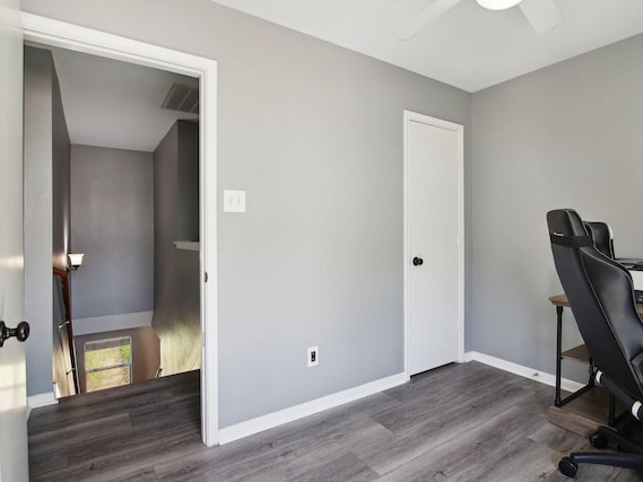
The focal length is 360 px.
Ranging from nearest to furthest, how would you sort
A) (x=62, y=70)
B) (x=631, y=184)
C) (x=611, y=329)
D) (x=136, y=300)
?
(x=611, y=329) → (x=631, y=184) → (x=62, y=70) → (x=136, y=300)

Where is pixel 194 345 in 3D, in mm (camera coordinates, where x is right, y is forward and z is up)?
(-1361, 3849, -1129)

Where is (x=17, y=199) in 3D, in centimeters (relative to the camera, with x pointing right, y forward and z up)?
(-116, 136, 16)

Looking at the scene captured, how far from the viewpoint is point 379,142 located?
8.68ft

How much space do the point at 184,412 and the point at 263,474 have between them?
0.86 m

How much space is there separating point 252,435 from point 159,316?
4011mm

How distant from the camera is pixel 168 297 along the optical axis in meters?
5.00

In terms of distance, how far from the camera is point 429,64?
8.95 ft

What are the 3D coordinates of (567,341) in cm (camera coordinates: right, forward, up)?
(181, 266, -74)

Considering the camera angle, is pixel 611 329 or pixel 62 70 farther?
pixel 62 70

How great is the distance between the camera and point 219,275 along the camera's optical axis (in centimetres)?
201

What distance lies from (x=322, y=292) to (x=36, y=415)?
199cm

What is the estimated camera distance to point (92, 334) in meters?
5.62

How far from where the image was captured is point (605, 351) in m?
1.51

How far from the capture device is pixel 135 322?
19.3 ft

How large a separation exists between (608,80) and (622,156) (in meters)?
0.53

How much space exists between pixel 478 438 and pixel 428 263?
4.36 feet

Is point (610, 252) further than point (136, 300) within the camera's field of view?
No

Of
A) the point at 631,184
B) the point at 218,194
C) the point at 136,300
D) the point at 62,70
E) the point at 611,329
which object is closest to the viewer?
the point at 611,329

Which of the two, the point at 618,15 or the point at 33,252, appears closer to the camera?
the point at 618,15

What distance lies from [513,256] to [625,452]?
4.83 feet

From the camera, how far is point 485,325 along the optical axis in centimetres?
321

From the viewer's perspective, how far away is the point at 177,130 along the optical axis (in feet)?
13.7
